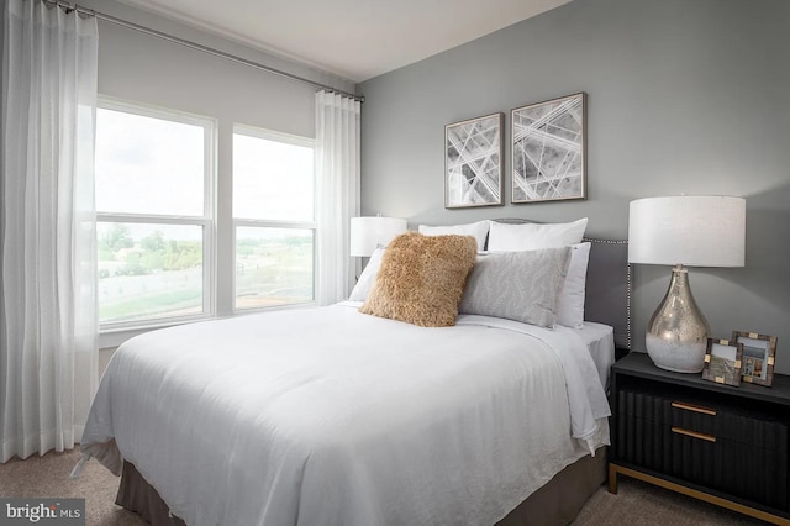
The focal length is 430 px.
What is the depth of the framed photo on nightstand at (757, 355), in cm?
183.7
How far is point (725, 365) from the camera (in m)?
1.87
